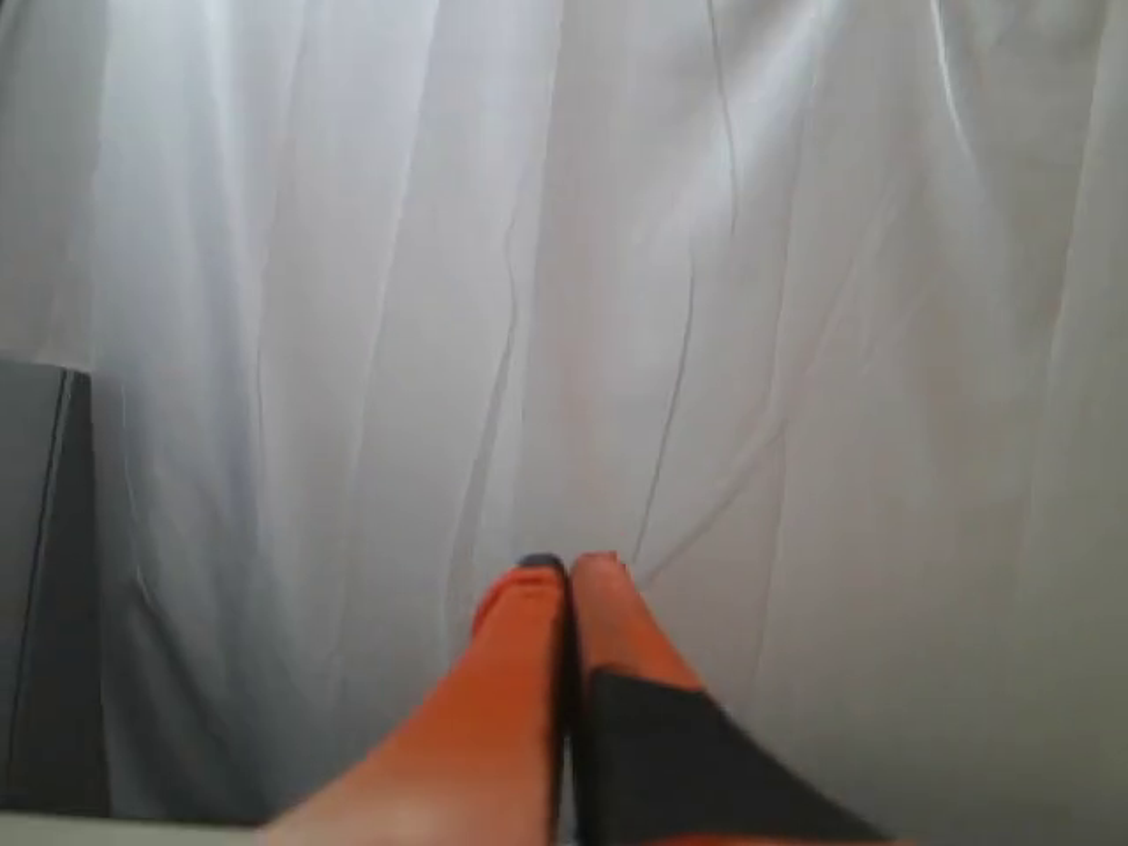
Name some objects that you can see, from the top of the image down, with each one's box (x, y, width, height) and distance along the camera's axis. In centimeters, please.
white curtain: [0, 0, 1128, 846]; 78.1 cm
gray panel: [5, 372, 103, 444]; 95.3 cm

